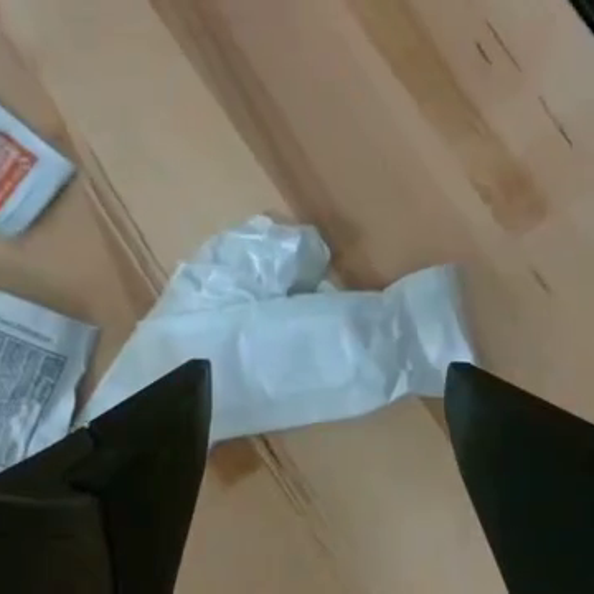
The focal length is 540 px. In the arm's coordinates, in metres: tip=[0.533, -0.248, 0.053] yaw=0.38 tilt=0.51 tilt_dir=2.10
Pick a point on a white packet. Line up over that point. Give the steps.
White packet: pixel (302, 350)
Where the gripper would land: (339, 393)
Error right in the image ≈ -0.009 m
Error up in the image ≈ 0.011 m
Image right, in the arm's axes = (cos(yaw), sin(yaw)) = (cos(0.38), sin(0.38)) = (0.929, 0.371)
Image up, in the arm's axes = (-sin(yaw), cos(yaw)) = (-0.371, 0.929)
Move = error right × image right + error up × image up = -0.009 × (0.929, 0.371) + 0.011 × (-0.371, 0.929) = (-0.012, 0.007) m
Target = tip + move = (0.533, -0.248) + (-0.012, 0.007) = (0.521, -0.241) m
Length of the move = √((-0.012)² + 0.007²) = 0.014 m
Lined up already (within 0.02 m)? 0.014 < 0.02, so yes
